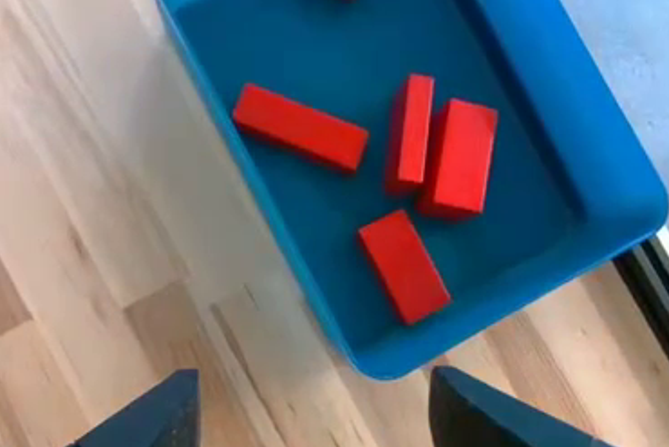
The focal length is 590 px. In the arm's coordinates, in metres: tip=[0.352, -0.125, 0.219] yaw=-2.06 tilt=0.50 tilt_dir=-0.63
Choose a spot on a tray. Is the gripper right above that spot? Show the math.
Tray: pixel (617, 201)
Going straight down, the gripper lands at: (254, 377)
Gap right in the picture ≈ 0.201 m
Gap up in the picture ≈ 0.098 m
Picture right, in the arm's axes = (cos(yaw), sin(yaw)) = (cos(-2.06), sin(-2.06)) = (-0.470, -0.883)
Picture up, in the arm's axes = (-sin(yaw), cos(yaw)) = (0.883, -0.470)
Move = gap right · picture right + gap up · picture up = 0.201 · (-0.470, -0.883) + 0.098 · (0.883, -0.470) = (-0.008, -0.224) m
Goal = tip + move = (0.352, -0.125) + (-0.008, -0.224) = (0.344, -0.349) m
Distance to move = √((-0.008)² + (-0.224)²) = 0.224 m
Lined up (within 0.02 m)? 0.224 ≥ 0.02, so no
